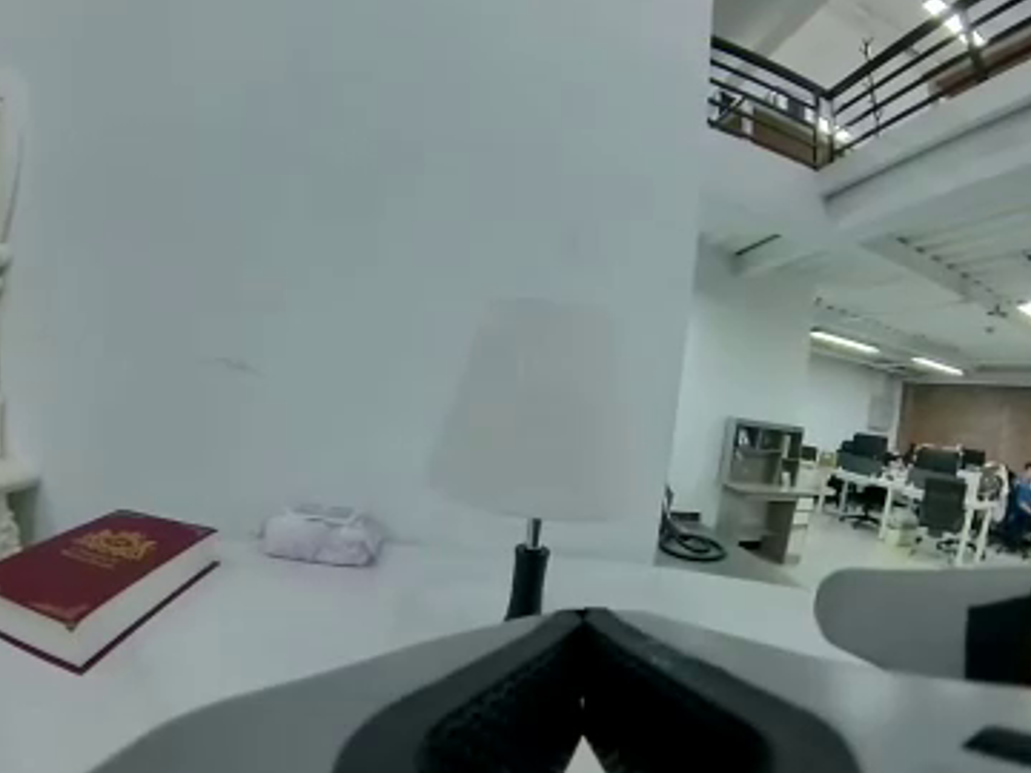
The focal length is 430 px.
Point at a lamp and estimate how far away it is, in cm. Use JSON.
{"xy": [536, 419], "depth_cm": 33.5}
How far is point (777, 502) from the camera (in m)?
3.588
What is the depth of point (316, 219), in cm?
63.7
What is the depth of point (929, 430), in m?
4.359
